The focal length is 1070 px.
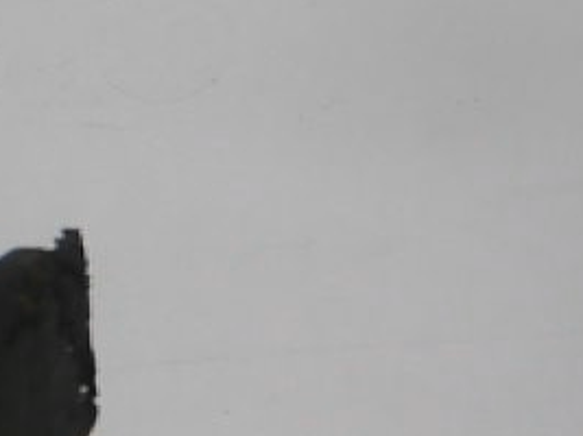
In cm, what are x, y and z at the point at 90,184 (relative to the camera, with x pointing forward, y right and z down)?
(37.4, -6.7, -1.2)

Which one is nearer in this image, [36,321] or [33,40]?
[36,321]

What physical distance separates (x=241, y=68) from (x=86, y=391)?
0.287 metres

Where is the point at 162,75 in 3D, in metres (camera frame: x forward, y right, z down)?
(0.392, -0.047, -0.052)

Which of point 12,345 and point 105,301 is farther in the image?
point 105,301

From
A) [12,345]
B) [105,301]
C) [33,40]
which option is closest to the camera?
[12,345]

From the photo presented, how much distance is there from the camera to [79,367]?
0.112 meters

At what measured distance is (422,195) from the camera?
0.365 metres

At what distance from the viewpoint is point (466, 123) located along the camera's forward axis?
14.82 inches

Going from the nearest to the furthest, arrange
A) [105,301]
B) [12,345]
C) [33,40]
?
[12,345] < [105,301] < [33,40]

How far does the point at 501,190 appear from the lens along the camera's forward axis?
14.32 inches

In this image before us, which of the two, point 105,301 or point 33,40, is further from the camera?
point 33,40

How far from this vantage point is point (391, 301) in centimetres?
34.8

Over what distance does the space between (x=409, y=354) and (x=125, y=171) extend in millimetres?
116

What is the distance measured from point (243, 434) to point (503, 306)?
0.089 metres

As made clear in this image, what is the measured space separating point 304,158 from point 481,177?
0.062 m

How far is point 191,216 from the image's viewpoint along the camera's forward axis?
36.6cm

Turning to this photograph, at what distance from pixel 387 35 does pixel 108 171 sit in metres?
0.112

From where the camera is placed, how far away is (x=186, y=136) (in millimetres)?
380

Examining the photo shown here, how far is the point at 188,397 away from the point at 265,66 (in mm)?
122

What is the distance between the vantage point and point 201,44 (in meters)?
0.398

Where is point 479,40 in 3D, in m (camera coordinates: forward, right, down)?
(0.392, 0.070, -0.066)

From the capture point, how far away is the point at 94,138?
382mm
